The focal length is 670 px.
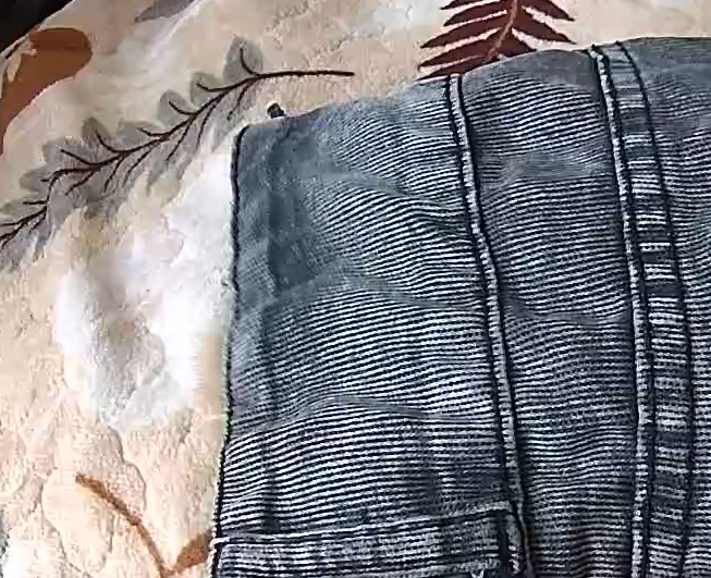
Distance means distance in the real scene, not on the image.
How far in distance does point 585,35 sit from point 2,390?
0.827ft

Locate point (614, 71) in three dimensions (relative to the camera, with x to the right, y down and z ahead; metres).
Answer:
(0.062, -0.058, 0.155)

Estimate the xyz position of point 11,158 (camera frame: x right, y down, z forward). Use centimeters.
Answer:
(-16.8, -7.0, 29.1)

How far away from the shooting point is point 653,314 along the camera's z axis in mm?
119

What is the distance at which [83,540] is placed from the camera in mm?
162

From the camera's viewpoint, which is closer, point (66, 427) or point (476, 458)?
point (476, 458)

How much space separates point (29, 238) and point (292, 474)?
18.3 cm

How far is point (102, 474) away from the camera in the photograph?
0.171 m

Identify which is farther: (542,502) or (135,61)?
(135,61)

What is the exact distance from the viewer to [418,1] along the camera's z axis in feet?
0.937

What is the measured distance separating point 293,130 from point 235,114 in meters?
0.072

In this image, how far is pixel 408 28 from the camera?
10.66 inches

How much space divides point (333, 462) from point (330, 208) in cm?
6.6

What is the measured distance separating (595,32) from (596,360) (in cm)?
18.1

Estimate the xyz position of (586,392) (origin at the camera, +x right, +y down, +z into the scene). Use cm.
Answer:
(4.3, 1.9, 11.7)

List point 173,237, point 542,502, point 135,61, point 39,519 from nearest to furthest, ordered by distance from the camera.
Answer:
point 542,502
point 39,519
point 173,237
point 135,61

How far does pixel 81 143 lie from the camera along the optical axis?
0.886 ft

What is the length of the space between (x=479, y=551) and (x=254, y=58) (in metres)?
0.221

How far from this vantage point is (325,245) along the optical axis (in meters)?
0.160

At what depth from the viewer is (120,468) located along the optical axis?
0.171 metres

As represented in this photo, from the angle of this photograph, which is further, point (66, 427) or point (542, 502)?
point (66, 427)

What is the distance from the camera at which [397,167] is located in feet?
0.529

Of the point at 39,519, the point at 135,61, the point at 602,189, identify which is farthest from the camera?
the point at 135,61
